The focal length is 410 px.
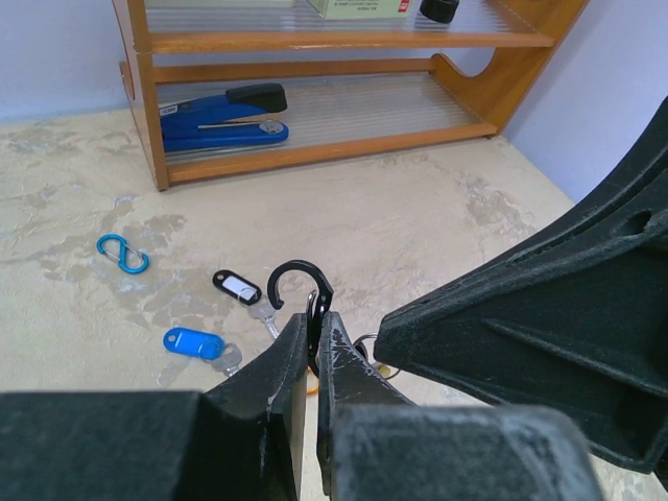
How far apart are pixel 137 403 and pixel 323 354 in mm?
71

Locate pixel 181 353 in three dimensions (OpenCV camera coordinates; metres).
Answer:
(-0.127, 0.080, 0.326)

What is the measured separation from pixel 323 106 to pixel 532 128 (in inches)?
13.25

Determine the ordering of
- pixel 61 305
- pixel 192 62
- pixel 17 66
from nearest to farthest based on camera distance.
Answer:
pixel 61 305 → pixel 17 66 → pixel 192 62

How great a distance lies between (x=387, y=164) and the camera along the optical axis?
53.1 centimetres

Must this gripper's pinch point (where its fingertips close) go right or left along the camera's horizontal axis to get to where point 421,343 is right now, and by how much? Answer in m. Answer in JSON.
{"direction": "right", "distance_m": 0.034}

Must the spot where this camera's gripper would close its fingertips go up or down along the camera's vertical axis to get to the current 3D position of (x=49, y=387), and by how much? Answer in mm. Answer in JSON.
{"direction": "down", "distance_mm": 72}

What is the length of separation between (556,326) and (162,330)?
1.005 feet

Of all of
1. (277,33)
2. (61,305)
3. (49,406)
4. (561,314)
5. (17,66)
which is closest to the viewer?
(49,406)

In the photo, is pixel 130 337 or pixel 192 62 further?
pixel 192 62

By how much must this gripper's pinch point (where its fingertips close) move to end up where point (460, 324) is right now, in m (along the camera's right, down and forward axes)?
(0.045, -0.004, -0.026)

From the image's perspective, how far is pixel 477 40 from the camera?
45.2 cm

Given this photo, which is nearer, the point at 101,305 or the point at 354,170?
the point at 101,305

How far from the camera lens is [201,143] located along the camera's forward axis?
452mm

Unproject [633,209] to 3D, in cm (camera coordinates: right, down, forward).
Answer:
(7.6, -1.2, 10.4)

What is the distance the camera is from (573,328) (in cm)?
11.4

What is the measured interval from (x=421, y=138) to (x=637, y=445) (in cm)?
48.7

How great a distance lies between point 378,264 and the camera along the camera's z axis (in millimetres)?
429

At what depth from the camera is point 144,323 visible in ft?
1.100

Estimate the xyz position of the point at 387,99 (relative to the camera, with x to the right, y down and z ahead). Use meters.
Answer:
(0.074, -0.236, 0.619)

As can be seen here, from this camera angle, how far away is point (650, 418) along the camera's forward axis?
107 millimetres

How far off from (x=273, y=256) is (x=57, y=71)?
32.5 cm

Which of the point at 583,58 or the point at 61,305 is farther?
the point at 583,58

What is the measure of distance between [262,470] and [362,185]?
1.508 ft

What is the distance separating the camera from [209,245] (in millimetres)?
394

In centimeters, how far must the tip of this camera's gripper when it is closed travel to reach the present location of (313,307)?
0.6

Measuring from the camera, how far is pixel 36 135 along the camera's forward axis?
42.4cm
